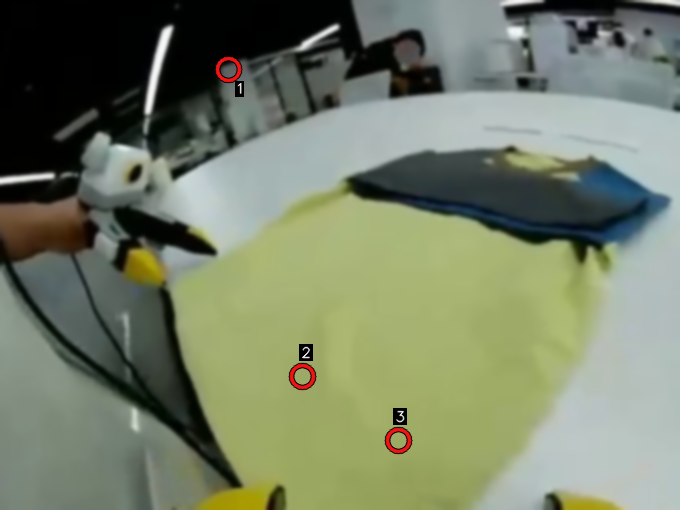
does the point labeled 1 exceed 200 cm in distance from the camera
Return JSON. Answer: {"result": true}
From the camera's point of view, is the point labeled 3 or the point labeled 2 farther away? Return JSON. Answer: {"result": "point labeled 2"}
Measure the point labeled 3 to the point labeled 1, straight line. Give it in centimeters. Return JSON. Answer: {"result_cm": 603}
